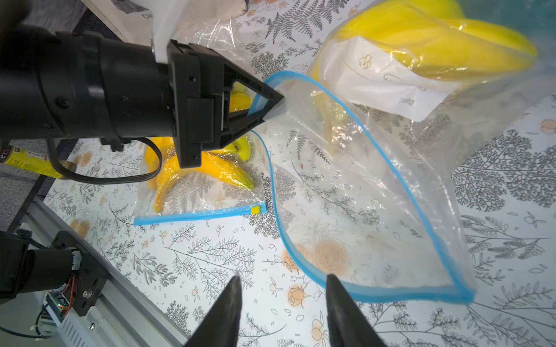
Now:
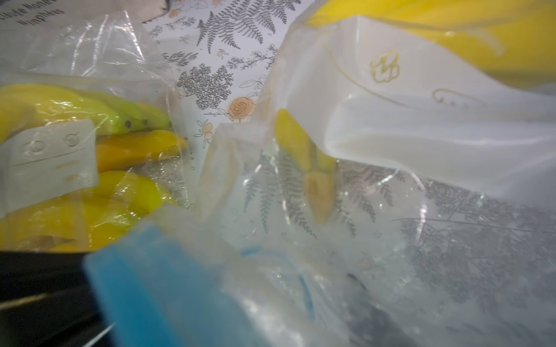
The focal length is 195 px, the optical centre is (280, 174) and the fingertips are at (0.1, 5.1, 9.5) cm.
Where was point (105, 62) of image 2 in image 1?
[214, 48]
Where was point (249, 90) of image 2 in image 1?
[298, 70]
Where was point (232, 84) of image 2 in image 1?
[287, 66]
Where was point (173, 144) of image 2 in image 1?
[247, 102]
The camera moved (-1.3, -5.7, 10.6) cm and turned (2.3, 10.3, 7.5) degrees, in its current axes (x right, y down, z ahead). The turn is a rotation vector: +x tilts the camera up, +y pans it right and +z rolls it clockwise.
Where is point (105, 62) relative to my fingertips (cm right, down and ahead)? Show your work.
Same point in image 1: (214, 48)
Lens distortion: small
Corrected for the turn = (214, 48) rotated by (-2.3, -10.3, -7.5) degrees = (157, 61)
Shift in x = 157 - 105 = 52 px
Pixels from centre = 157 - 280 = -123 px
Depth = (focal length * move right - pixels from centre * move ahead) / shift = (195 * (-1.3) - (-123) * 10.6) / 52 = (-253.5 - (-1303.8)) / 52 = 1050.3 / 52 = 20.2 cm
Right of the camera ≈ -18.2 cm
Down from the camera ≈ -10.9 cm
From the fingertips = (right, down, depth) - fingertips = (-18.2, -10.9, 20.2) - (0.1, 5.1, 9.5) = (-18.3, -16.0, 10.7) cm
Would closing now pinch that exact spot? no
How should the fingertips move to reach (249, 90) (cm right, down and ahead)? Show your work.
Same point in image 1: (298, 70)
Lens distortion: small, but non-square pixels can throw off triangulation
Estimated depth ≈ 22.5 cm
Right of the camera ≈ -3.6 cm
Down from the camera ≈ -9.2 cm
From the fingertips = (right, down, depth) - fingertips = (-3.6, -9.2, 22.5) - (0.1, 5.1, 9.5) = (-3.7, -14.3, 13.0) cm
Would closing now pinch that exact spot? no
